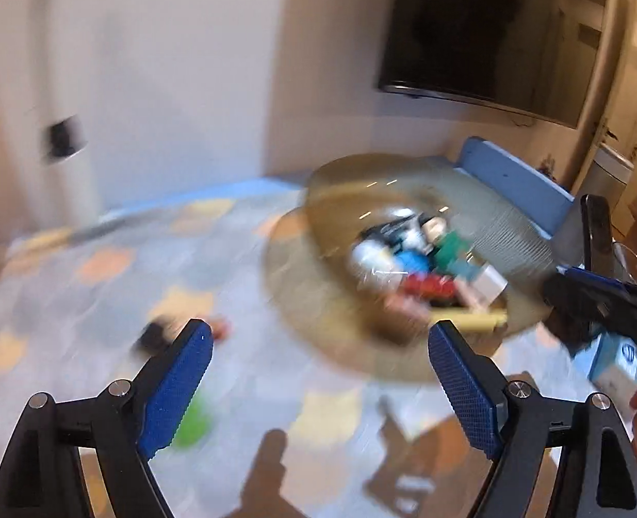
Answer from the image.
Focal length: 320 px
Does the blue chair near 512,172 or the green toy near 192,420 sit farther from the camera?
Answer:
The blue chair is further away.
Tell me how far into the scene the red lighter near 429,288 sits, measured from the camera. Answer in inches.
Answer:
Close to 10.8 in.
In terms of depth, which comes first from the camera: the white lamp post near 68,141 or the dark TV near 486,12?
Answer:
It looks like the white lamp post is nearer.
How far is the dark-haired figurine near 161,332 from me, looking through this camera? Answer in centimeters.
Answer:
Roughly 23.2 cm.
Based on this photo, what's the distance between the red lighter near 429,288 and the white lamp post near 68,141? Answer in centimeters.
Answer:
About 38.2 cm, straight-line.
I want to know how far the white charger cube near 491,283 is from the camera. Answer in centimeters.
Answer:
About 26.1 cm.
